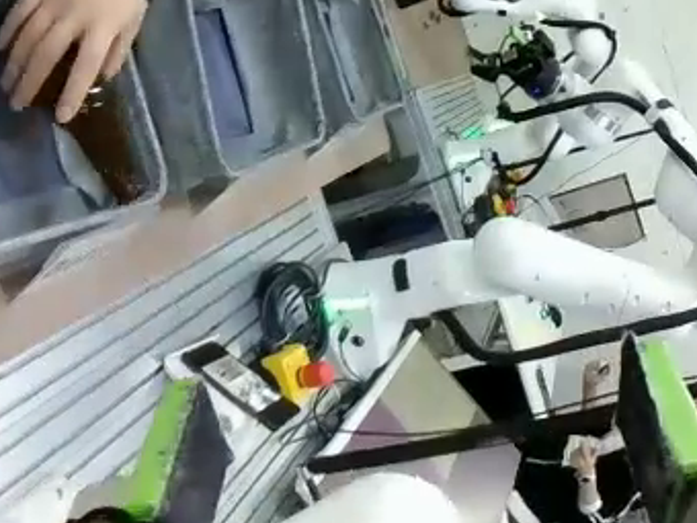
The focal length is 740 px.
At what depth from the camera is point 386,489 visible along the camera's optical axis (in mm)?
500

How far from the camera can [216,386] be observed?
0.874 metres

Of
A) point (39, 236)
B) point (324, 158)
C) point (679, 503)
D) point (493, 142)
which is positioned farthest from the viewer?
point (493, 142)

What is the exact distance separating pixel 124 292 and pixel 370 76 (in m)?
0.749

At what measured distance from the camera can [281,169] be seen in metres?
0.965

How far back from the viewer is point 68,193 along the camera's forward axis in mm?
589

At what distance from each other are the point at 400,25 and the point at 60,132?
178.7cm

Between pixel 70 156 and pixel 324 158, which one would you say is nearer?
pixel 70 156

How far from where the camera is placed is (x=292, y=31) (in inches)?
34.64

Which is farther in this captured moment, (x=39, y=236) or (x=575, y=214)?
(x=575, y=214)

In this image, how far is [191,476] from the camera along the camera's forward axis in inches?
4.88

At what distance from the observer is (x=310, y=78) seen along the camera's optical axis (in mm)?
891

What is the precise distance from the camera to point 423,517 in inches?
18.93

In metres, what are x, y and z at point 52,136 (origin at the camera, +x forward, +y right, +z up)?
(0.582, -0.248, 0.100)

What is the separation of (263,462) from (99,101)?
1.949 ft

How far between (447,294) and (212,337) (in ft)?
1.327

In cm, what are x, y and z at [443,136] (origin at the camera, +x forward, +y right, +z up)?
(232.5, 30.2, 39.5)

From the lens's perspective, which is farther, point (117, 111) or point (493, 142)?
point (493, 142)

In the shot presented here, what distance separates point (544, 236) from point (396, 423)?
16.32 inches

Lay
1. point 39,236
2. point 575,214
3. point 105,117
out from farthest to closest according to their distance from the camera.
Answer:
point 575,214, point 105,117, point 39,236

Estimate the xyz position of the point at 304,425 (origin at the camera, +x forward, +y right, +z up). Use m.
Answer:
(1.125, -0.068, -0.252)

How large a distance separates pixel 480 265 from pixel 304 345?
298mm

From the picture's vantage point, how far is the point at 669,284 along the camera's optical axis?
1.016 meters
